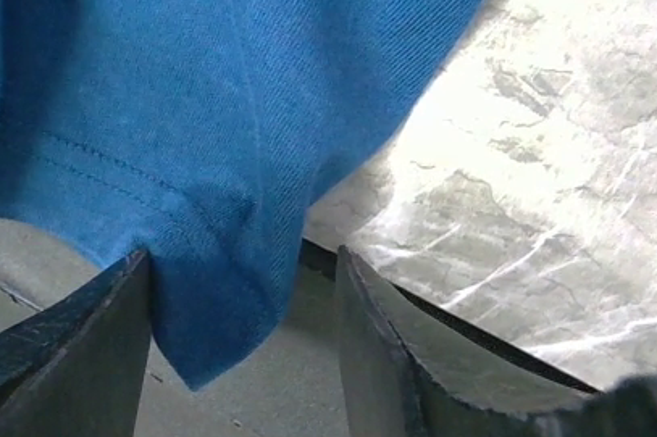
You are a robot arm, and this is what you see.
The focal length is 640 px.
gap fingertips the blue shirt at pixel (x=117, y=28):
61 millimeters
